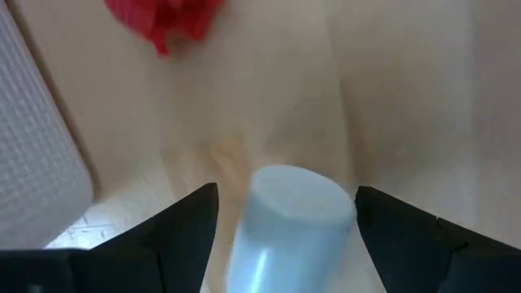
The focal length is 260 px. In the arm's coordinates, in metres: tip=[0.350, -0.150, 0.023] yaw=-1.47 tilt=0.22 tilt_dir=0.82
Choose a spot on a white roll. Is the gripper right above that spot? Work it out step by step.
White roll: pixel (289, 220)
Spot straight below the gripper: (287, 194)
Offset right in the picture ≈ 0.002 m
Offset up in the picture ≈ -0.004 m
Picture right, in the arm's axes = (cos(yaw), sin(yaw)) = (cos(-1.47), sin(-1.47)) = (0.101, -0.995)
Picture up, in the arm's axes = (-sin(yaw), cos(yaw)) = (0.995, 0.101)
Move = offset right × picture right + offset up × picture up = 0.002 × (0.101, -0.995) + (-0.004) × (0.995, 0.101) = (-0.004, -0.002) m
Goal = tip + move = (0.350, -0.150) + (-0.004, -0.002) = (0.346, -0.152) m
Length of the move = √((-0.004)² + (-0.002)²) = 0.004 m
Lined up (within 0.02 m)? 0.004 < 0.02, so yes
